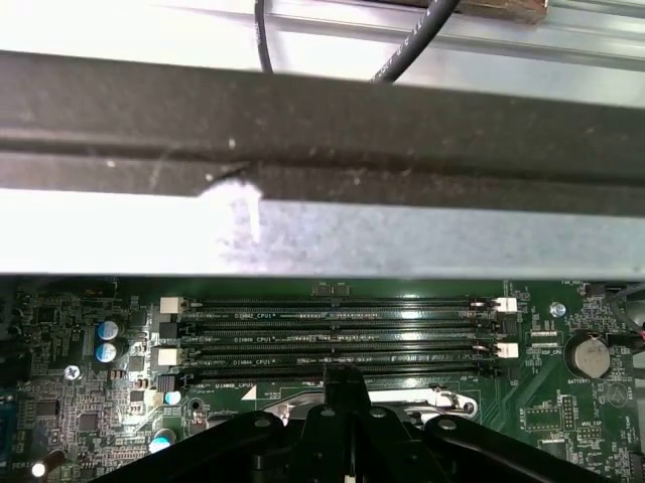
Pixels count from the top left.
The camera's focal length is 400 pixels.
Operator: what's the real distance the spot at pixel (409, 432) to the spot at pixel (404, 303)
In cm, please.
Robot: The 3D distance between the spot at pixel (409, 432) and the spot at pixel (404, 303) comes to 8.9 centimetres.
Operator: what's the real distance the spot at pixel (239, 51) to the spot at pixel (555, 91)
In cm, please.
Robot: The 3D distance between the spot at pixel (239, 51) and the spot at pixel (555, 91) comes to 19.7 centimetres.
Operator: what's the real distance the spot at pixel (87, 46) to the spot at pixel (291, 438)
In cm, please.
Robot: The 3D distance between the spot at pixel (87, 46) and the spot at pixel (291, 438) comes to 21.9 centimetres.
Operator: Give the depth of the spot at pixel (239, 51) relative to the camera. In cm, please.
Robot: The range from the camera to the spot at pixel (239, 51) is 22.0 centimetres.
